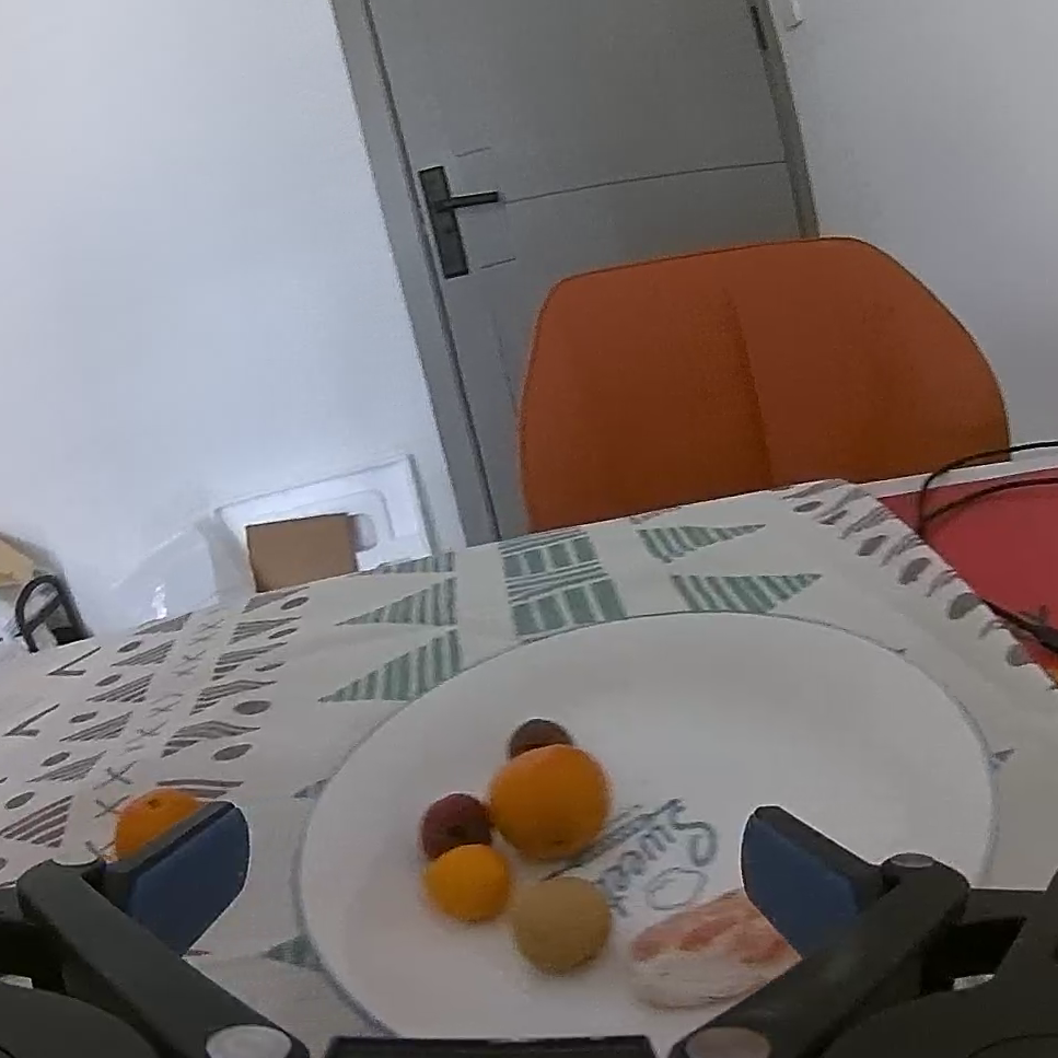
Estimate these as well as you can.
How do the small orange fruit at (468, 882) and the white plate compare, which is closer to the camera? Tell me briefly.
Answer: The small orange fruit, I think.
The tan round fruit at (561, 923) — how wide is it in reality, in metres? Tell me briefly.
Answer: About 0.028m across.
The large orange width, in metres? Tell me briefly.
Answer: It measures about 0.039m.
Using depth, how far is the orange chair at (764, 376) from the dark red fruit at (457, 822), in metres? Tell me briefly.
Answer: 0.645m
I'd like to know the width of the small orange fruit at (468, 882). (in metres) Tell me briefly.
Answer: About 0.027m across.
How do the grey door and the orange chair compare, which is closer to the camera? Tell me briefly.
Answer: The orange chair is nearer the lens.
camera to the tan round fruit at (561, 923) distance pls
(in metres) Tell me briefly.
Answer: 0.211m.
